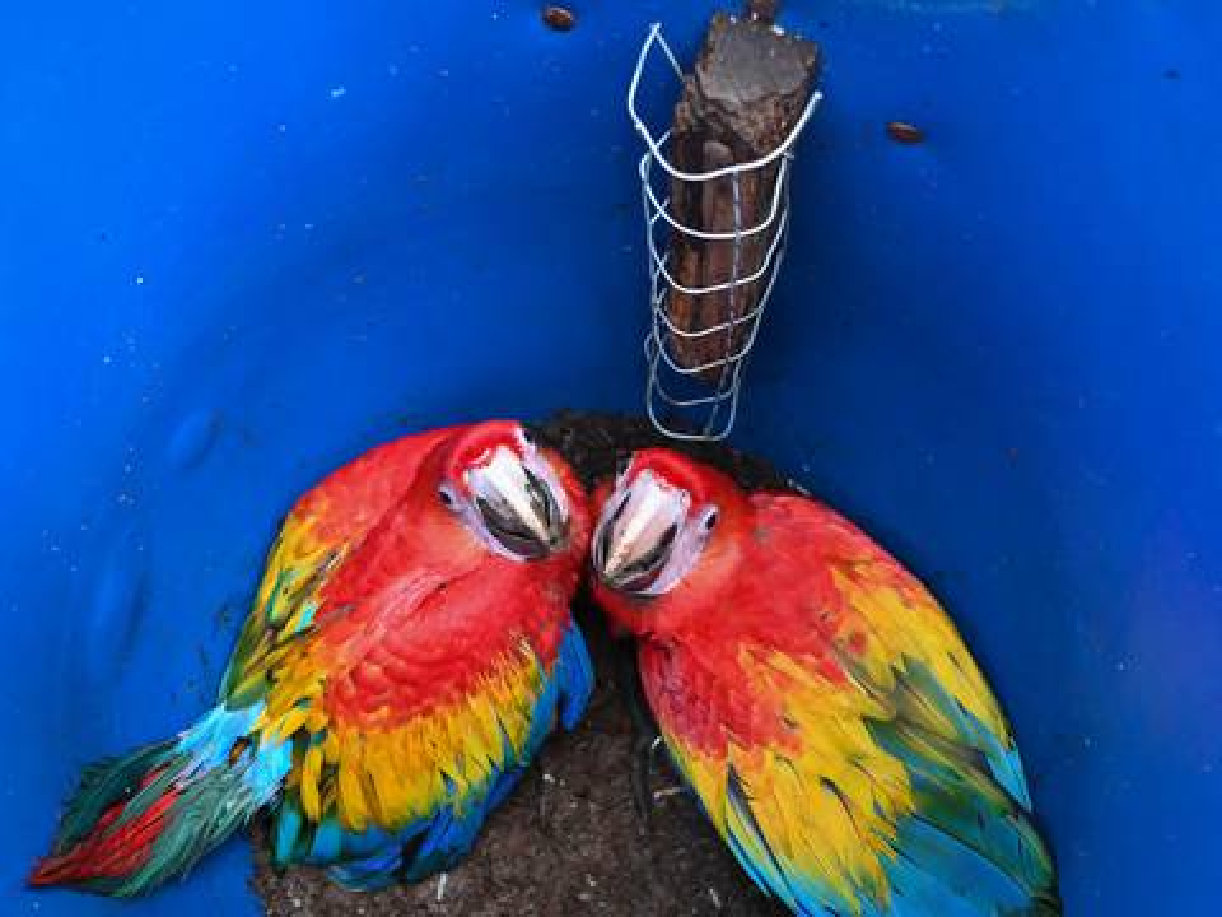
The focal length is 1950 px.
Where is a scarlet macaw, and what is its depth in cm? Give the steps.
Pixel: (367, 676)
Edges: (118, 895), (576, 482)
Span in the image = √((576 − 118)² + (895 − 482)²) = 617 px
Actual span ≈ 41.3 cm
Distance from the camera = focal length × actual span / span in the image = 1950 × 41.3 / 617 = 130.5 cm
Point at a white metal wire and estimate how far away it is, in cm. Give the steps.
Pixel: (665, 375)
Edges: (660, 29), (701, 436)
Span in the image = √((701 − 660)² + (436 − 29)²) = 409 px
Actual span ≈ 30.3 cm
Distance from the camera = focal length × actual span / span in the image = 1950 × 30.3 / 409 = 144.5 cm
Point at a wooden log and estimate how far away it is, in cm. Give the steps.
Pixel: (711, 138)
Edges: (701, 373), (757, 1)
Span in the image = √((757 − 701)² + (373 − 1)²) = 376 px
Actual span ≈ 22.7 cm
Distance from the camera = focal length × actual span / span in the image = 1950 × 22.7 / 376 = 117.7 cm
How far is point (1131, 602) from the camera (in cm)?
117.1
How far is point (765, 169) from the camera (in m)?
1.20
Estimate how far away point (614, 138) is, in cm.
130.0
